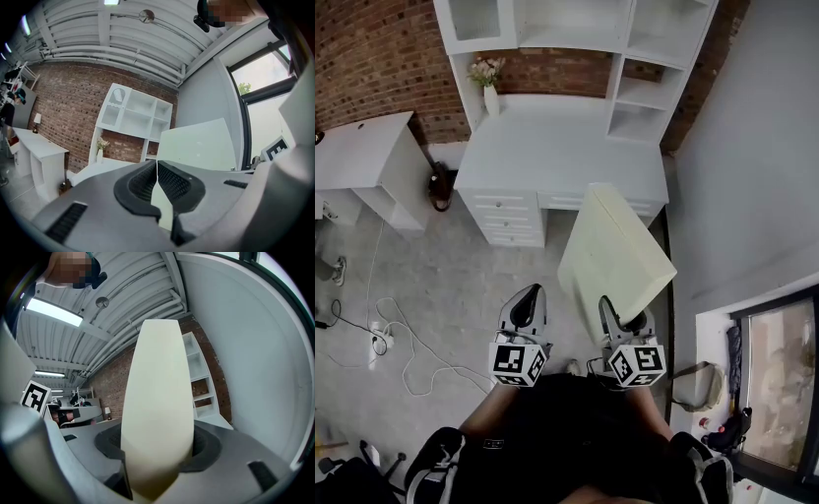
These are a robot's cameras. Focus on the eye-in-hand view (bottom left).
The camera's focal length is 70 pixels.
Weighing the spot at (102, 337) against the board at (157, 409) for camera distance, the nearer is the board at (157, 409).
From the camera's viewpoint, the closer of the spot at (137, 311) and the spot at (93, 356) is the spot at (137, 311).
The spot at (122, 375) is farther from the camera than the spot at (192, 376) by 70 centimeters.
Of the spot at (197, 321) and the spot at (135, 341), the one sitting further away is the spot at (135, 341).
